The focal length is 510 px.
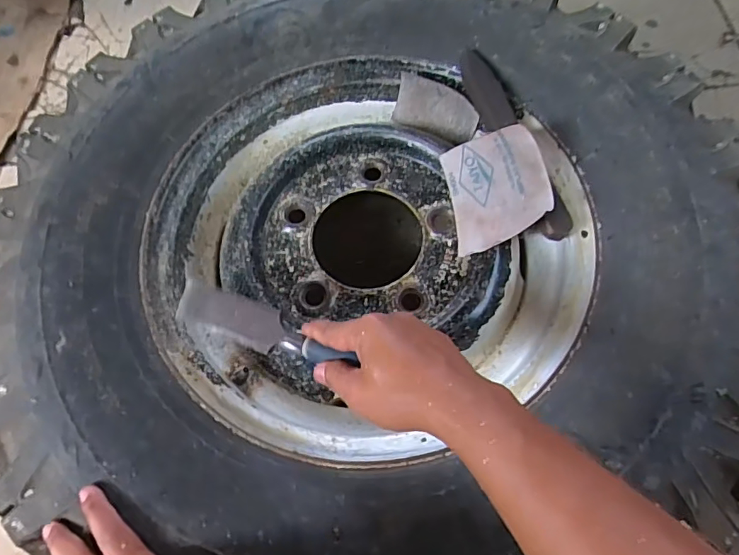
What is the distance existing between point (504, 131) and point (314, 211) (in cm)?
21.0

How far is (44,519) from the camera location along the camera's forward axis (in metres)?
0.404

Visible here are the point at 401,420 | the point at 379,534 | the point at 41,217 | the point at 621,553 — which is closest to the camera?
the point at 621,553

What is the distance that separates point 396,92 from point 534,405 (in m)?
0.388

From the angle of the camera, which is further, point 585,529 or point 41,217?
point 41,217

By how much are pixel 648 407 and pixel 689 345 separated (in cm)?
6.7

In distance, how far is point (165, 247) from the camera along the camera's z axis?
0.526m

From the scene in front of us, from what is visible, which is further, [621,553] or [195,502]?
[195,502]

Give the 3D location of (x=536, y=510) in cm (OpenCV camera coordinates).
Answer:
(8.6, 12.0, 26.5)

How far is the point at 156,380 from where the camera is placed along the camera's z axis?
0.448 m

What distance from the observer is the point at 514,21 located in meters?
0.571

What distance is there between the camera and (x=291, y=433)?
0.445m

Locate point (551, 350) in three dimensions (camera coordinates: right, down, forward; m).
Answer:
(0.164, 0.066, 0.464)

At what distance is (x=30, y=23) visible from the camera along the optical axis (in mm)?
911

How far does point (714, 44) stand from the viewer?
0.833 m

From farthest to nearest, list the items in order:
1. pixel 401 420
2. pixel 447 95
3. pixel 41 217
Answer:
pixel 447 95
pixel 41 217
pixel 401 420

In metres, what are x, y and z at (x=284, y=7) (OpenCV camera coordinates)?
(-0.101, -0.319, 0.606)

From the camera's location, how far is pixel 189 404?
444 mm

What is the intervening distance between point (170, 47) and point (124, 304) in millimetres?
303

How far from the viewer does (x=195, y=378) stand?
0.465 meters

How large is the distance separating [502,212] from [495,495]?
0.994 ft

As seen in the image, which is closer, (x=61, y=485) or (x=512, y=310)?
(x=61, y=485)

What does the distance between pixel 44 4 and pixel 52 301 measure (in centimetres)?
76.1
